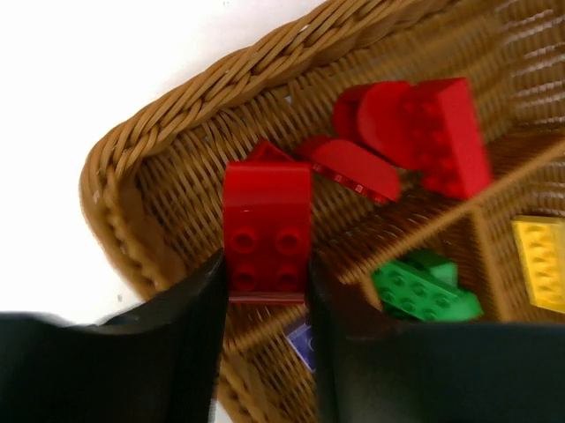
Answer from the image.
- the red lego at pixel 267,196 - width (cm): 3.2
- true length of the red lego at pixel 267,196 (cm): 5.6
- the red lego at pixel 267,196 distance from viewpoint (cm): 12.4
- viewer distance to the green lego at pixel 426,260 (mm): 243
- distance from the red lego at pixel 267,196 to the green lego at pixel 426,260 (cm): 16.5
